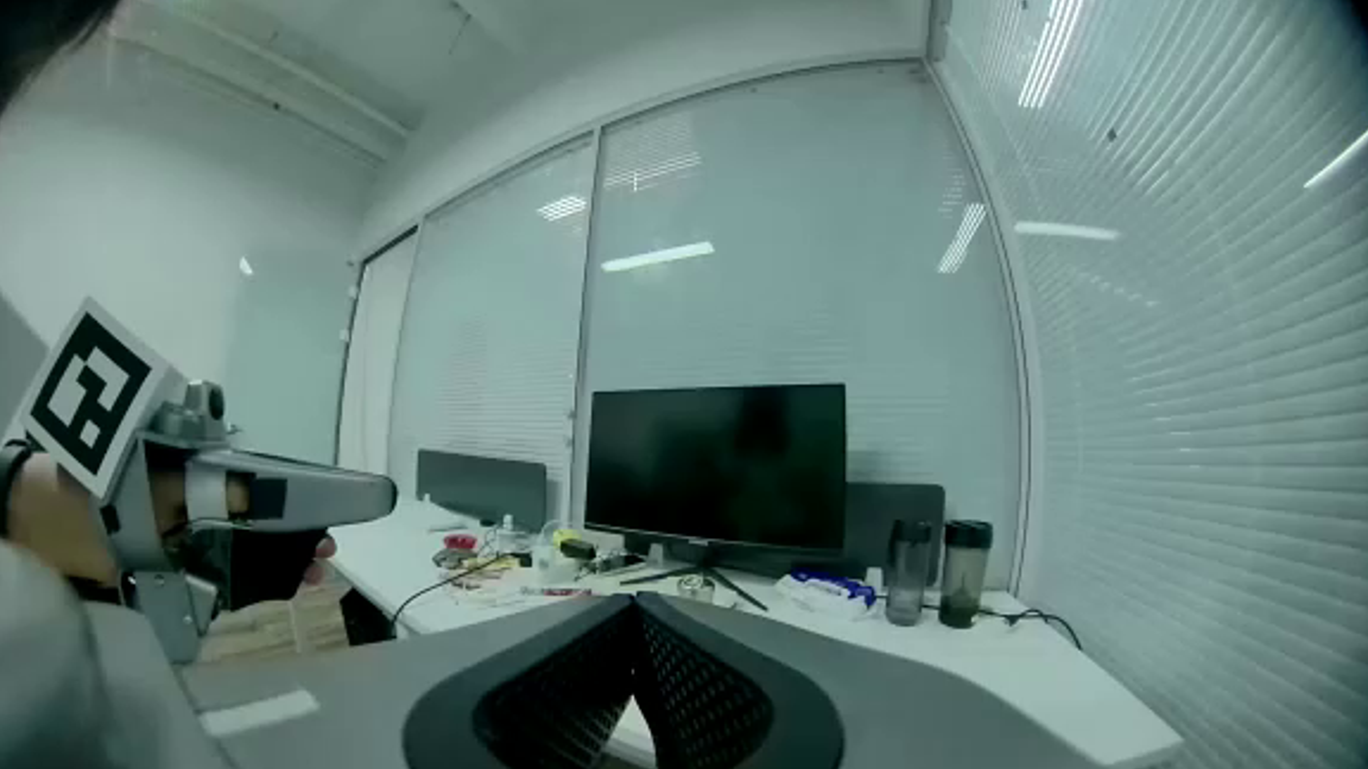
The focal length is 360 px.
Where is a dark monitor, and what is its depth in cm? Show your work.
Position in the image: (704, 466)
Opposite edges: (587, 468), (844, 468)
Size in the image = 844 - 587 = 257 px
True size ≈ 59.8 cm
Distance = focal length × true size / size in the image = 360 × 59.8 / 257 = 83.8 cm
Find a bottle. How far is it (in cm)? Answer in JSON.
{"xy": [910, 542], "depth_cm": 53.6}
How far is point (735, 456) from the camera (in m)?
0.762
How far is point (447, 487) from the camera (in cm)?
134.6
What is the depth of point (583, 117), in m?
1.265
